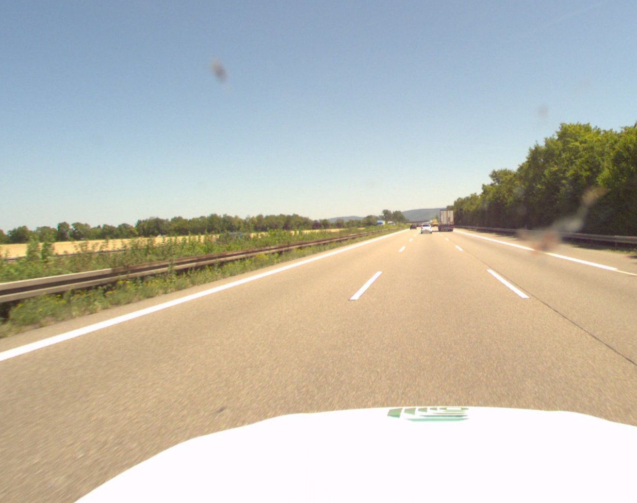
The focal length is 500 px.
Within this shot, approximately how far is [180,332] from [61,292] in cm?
385

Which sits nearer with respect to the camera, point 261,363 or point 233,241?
point 261,363

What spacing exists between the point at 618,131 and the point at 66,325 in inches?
1453

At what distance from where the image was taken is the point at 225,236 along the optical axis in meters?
21.3

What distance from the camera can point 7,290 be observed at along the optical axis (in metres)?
9.36

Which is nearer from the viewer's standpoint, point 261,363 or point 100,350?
point 261,363

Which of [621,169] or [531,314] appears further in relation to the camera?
[621,169]

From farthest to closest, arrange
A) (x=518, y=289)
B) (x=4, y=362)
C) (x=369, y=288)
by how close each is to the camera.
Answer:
(x=369, y=288) → (x=518, y=289) → (x=4, y=362)

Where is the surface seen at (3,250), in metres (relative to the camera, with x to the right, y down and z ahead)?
(-5.68, -0.06, 10.86)

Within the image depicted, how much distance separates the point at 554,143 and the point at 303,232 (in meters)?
23.4

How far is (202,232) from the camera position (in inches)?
761

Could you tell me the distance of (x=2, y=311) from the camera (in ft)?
30.9

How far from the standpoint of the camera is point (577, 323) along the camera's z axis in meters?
6.83

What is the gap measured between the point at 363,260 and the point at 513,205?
45.1 metres

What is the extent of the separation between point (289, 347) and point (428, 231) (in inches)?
2725

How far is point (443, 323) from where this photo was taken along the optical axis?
7.31m

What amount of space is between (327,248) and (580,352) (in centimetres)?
2729

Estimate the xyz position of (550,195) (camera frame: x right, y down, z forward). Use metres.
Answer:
(20.43, -4.80, 40.52)

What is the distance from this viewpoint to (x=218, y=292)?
1226 cm

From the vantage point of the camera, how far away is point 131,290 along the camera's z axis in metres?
12.2

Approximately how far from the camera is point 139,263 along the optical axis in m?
13.5

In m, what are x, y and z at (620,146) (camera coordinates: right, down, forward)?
(17.48, -5.93, 25.79)

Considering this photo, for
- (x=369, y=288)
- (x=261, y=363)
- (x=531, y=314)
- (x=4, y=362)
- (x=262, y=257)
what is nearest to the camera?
(x=261, y=363)
